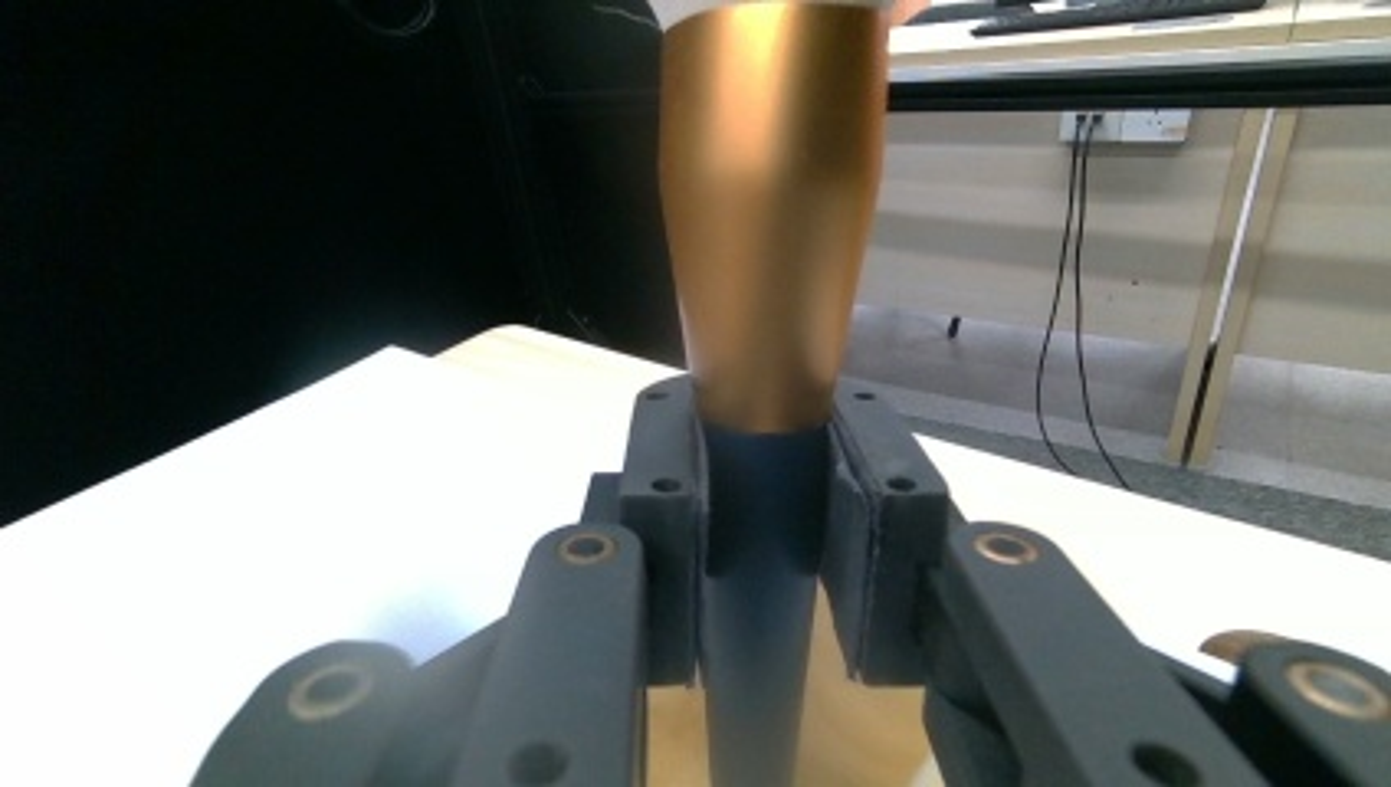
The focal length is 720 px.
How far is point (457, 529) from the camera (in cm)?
33.6
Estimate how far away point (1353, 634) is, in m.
0.249
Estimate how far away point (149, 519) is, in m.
0.380
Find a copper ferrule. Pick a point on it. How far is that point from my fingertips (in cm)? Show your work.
Where the fingertips would meet: pixel (750, 433), depth ≈ 11.2 cm
Copper ferrule: pixel (775, 67), depth ≈ 7.2 cm
Ahead = object depth - fingertip depth = 7.2 - 11.2 = -4.0 cm
Right of the fingertips ≈ 0.0 cm
Down from the fingertips ≈ -4.0 cm
Distance = sqrt(ahead^2 + right^2 + down^2) = sqrt((-4.0)^2 + 0.0^2 + (-4.0)^2) = 5.7 cm
